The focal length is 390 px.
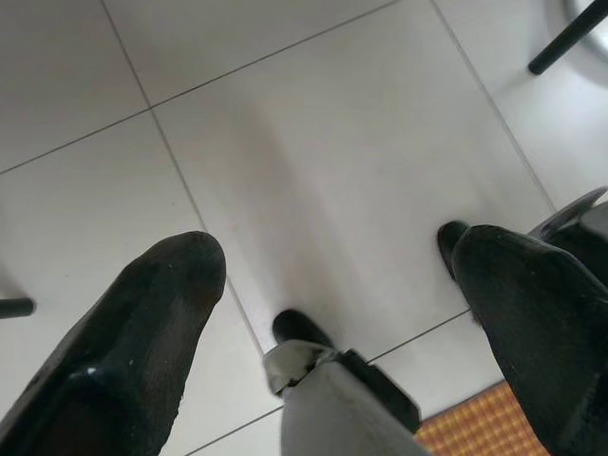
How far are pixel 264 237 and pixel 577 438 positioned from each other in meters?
0.61

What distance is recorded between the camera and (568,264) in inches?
2.90

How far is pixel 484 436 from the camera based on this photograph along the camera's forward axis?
0.62 metres

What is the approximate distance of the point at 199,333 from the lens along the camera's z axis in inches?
3.53

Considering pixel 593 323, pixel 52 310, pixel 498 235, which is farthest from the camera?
pixel 52 310

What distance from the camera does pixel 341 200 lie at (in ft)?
2.23

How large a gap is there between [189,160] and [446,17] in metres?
0.57

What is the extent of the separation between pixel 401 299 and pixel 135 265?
24.81 inches

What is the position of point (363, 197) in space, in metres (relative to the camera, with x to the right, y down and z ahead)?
(0.094, -0.048, 0.685)

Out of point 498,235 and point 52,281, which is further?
point 52,281

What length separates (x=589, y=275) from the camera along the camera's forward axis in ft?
0.23

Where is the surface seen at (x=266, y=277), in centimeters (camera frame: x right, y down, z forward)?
(-7.3, 9.0, 65.0)

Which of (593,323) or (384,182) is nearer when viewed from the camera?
(593,323)

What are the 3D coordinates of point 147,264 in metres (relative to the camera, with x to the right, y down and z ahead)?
(-0.031, 0.008, 0.075)

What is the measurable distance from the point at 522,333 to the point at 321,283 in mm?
588

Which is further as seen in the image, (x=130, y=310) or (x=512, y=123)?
(x=512, y=123)

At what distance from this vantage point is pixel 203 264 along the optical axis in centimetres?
8.7

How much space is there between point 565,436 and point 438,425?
64.6 cm

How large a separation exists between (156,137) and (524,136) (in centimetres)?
66.7

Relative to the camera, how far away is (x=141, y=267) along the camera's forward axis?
73 mm

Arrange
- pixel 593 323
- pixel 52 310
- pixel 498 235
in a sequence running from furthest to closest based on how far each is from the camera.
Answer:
pixel 52 310 → pixel 498 235 → pixel 593 323

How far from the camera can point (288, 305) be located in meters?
0.65

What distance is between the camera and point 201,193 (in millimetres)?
663
